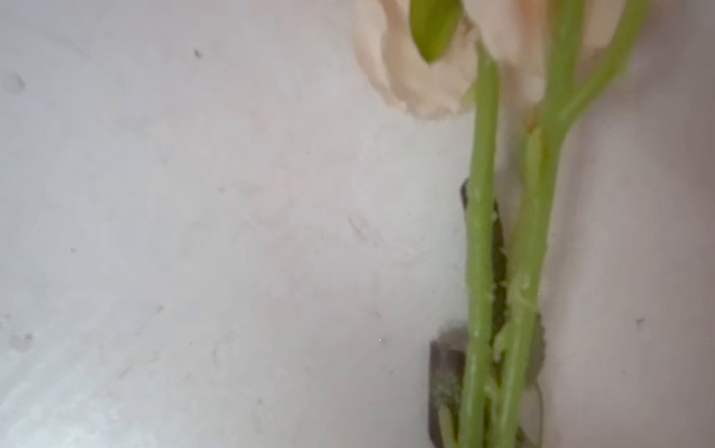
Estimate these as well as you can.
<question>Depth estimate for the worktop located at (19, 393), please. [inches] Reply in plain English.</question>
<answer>The worktop located at (19, 393) sits 4.2 in from the camera.</answer>
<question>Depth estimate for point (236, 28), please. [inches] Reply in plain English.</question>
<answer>Point (236, 28) sits 4.4 in from the camera.</answer>
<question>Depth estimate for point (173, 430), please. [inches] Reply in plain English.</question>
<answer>Point (173, 430) sits 4.1 in from the camera.</answer>
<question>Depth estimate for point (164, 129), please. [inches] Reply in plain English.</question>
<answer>Point (164, 129) sits 4.4 in from the camera.</answer>
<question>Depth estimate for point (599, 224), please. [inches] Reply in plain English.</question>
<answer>Point (599, 224) sits 4.0 in from the camera.</answer>
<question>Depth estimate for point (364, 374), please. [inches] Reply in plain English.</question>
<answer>Point (364, 374) sits 4.0 in from the camera.</answer>
